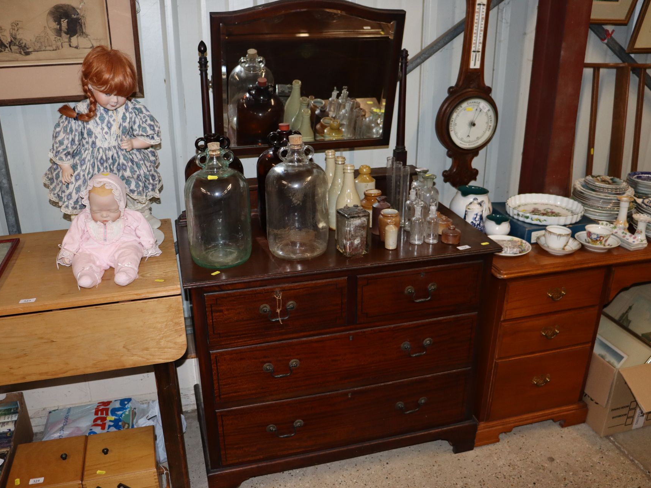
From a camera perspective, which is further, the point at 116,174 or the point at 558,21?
the point at 558,21

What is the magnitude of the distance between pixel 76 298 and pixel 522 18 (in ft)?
7.49

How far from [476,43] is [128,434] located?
2.27 metres

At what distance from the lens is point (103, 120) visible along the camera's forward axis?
2025 millimetres

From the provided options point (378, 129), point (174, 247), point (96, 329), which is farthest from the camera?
point (378, 129)

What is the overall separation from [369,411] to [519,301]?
2.54ft

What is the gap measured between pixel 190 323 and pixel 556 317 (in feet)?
5.53

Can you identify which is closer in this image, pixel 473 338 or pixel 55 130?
pixel 55 130

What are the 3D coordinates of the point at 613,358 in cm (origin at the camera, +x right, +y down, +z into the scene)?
(136, 54, 269)

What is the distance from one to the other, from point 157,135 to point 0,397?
138 centimetres

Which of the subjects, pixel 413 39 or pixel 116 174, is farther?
pixel 413 39

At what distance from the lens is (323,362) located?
2.18 metres

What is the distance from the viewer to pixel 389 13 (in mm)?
2331

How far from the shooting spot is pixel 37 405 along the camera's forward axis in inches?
104

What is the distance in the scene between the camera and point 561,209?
271cm

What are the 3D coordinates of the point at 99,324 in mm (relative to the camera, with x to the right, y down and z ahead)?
(-751, 267, 1843)

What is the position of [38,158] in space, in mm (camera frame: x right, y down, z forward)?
(-1202, -358, 2314)

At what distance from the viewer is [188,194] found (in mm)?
2018

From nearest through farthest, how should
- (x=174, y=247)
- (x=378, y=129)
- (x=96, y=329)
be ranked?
1. (x=96, y=329)
2. (x=174, y=247)
3. (x=378, y=129)

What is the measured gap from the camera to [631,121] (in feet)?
9.91

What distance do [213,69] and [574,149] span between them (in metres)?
1.88

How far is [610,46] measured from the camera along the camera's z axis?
2.82 meters

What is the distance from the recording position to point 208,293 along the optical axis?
192cm
